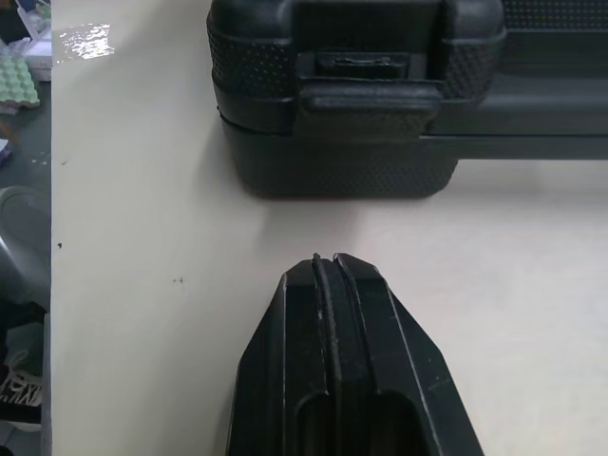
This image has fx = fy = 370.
**Question:** The latch at (370, 96) — depth? A rough figure will do.
**Answer:** Looks like 9 centimetres.

**Question:** The spot at pixel (63, 171) to the spot at pixel (129, 55), how far? A rough figure will do.
**Answer:** Estimated: 9 centimetres.

**Question:** I'm wondering how far the spot at pixel (527, 403) is from the latch at (370, 96). A rough figure will do.
**Answer:** Around 9 centimetres.

**Question:** Guess how far the spot at pixel (527, 403) is from the lens. A rough figure will do.
**Answer:** Approximately 9 centimetres.

**Question:** Between the spot at pixel (63, 171) and the spot at pixel (374, 96), which is further from where the shot was taken?
**Answer:** I'd go with the spot at pixel (63, 171).

**Question:** How much distance lies between the spot at pixel (77, 312) and the spot at pixel (374, 96), point to point? A rough figure will do.
**Answer:** Approximately 10 centimetres.

**Question:** What is the distance between the camera and the spot at pixel (346, 406)? A rough figure will do.
**Answer:** Roughly 6 centimetres.

**Question:** Depth of the spot at pixel (77, 312) from the viewer? A rough figure will do.
**Answer:** It's roughly 10 centimetres from the lens.

